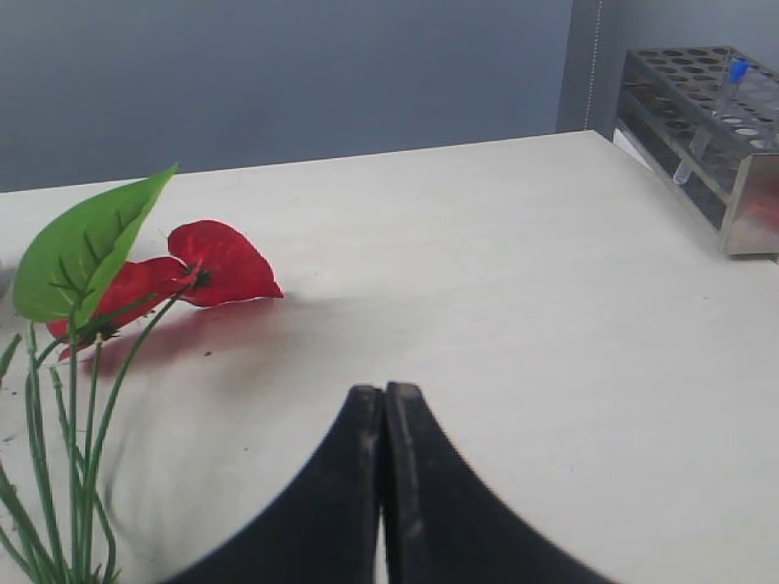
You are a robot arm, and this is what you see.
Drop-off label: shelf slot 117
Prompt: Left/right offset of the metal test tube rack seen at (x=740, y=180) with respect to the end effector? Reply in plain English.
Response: 272 millimetres to the right, approximately.

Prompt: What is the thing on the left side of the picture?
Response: It is an artificial-looking plant with green stems, a green leaf and red petals or leaves.

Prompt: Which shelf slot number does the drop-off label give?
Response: Slot 117

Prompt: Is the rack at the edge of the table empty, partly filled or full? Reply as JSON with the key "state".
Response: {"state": "partly filled"}

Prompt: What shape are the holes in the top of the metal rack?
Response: Round

